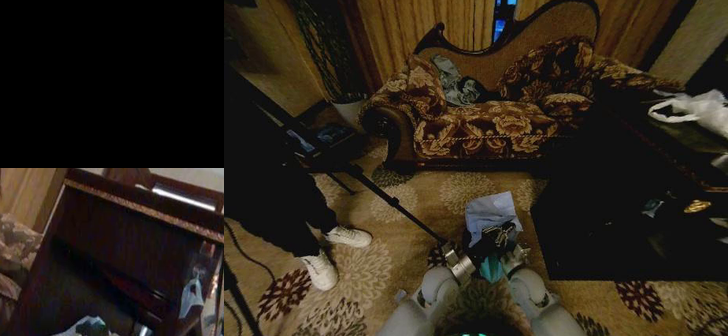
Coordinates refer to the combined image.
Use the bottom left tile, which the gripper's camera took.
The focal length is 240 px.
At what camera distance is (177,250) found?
22.16 inches

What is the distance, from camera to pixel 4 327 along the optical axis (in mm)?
997

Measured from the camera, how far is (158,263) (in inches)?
22.35

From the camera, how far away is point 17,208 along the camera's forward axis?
287.2 centimetres

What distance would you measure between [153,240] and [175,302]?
0.119 meters

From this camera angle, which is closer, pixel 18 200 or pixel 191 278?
pixel 191 278

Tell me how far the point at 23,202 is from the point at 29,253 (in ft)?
5.877

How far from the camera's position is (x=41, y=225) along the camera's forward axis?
3.267 metres

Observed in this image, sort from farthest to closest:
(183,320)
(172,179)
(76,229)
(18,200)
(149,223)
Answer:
(172,179)
(18,200)
(76,229)
(149,223)
(183,320)

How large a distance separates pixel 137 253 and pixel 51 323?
0.311 m

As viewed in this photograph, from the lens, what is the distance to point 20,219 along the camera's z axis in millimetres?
2967

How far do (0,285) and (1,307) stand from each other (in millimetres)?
71

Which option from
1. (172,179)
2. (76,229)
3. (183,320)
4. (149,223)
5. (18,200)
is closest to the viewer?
(183,320)

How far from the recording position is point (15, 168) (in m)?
2.691

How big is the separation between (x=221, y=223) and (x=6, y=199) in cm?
259.3

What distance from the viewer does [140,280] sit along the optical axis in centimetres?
57.2

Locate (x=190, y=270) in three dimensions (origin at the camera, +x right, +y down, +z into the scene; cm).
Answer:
(16.5, 3.0, 54.2)

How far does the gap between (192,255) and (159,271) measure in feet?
0.244

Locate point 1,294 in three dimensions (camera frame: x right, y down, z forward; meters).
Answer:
(-0.470, 0.136, 0.969)

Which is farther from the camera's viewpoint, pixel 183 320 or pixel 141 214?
pixel 141 214

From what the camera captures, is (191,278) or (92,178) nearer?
(191,278)

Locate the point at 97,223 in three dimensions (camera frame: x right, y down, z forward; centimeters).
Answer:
(-4.1, -5.9, 65.1)

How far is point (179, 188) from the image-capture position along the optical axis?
3247 mm
